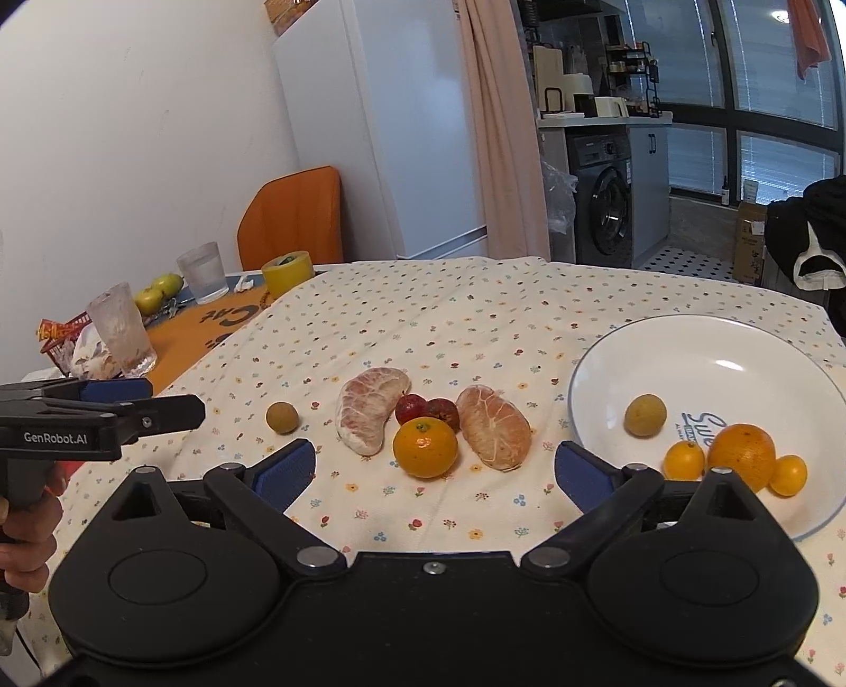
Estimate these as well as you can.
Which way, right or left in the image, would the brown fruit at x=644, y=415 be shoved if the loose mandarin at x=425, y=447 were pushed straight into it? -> Right
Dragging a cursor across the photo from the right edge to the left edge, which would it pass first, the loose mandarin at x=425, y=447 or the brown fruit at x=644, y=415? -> The brown fruit
